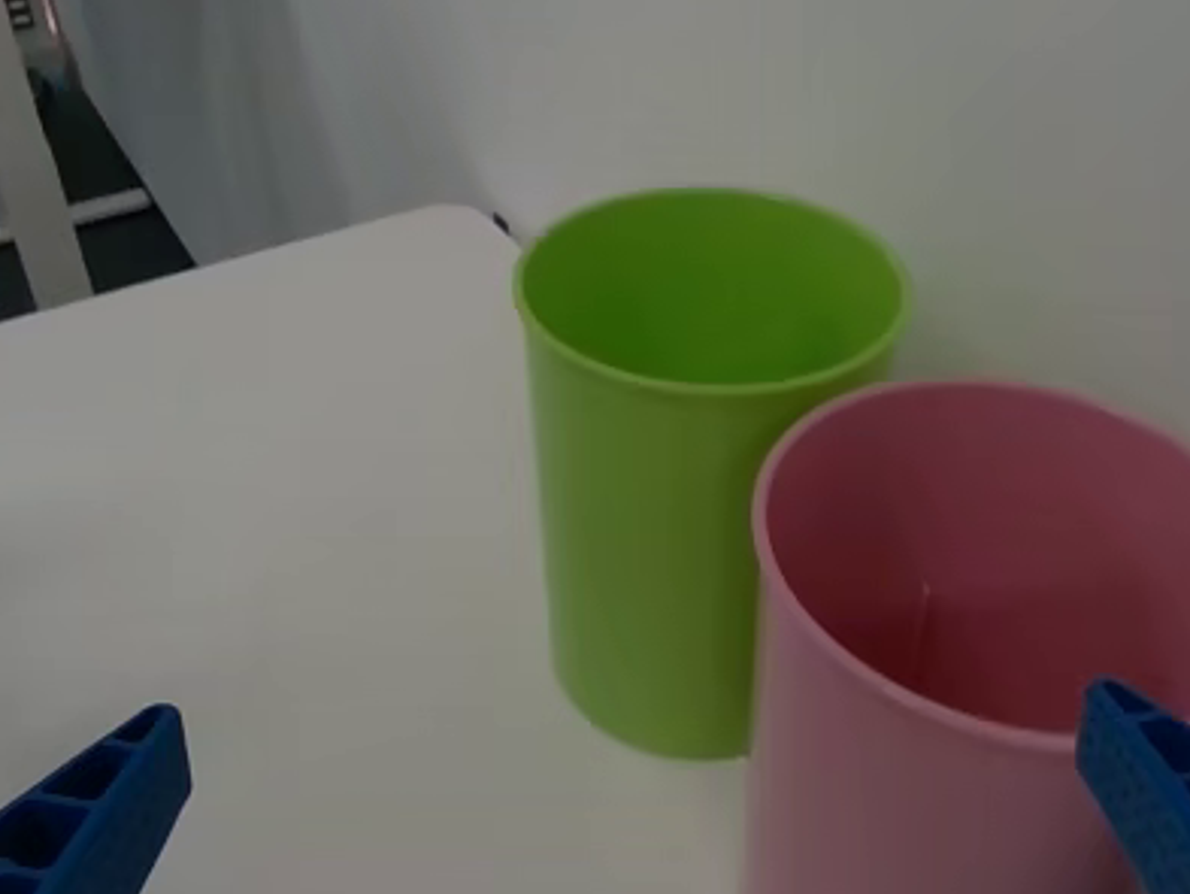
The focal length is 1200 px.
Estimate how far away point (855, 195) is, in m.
0.613
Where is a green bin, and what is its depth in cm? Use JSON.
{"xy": [707, 456], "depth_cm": 44.9}
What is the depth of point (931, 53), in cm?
53.8
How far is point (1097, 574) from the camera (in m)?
0.444
